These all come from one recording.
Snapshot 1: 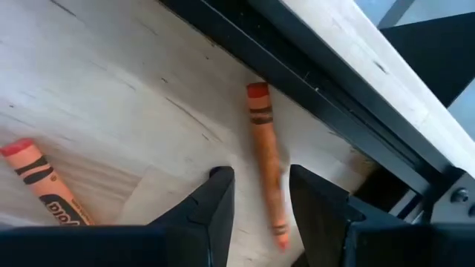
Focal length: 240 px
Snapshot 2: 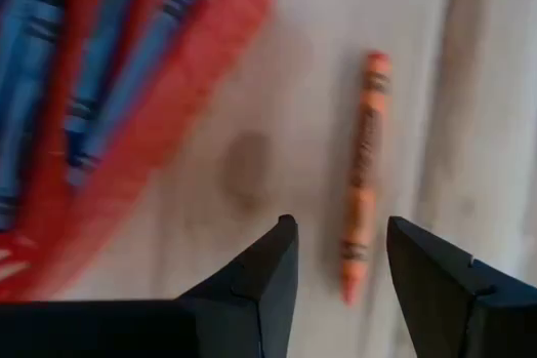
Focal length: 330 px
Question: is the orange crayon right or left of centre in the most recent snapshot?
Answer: right

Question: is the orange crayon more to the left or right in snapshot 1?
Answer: left

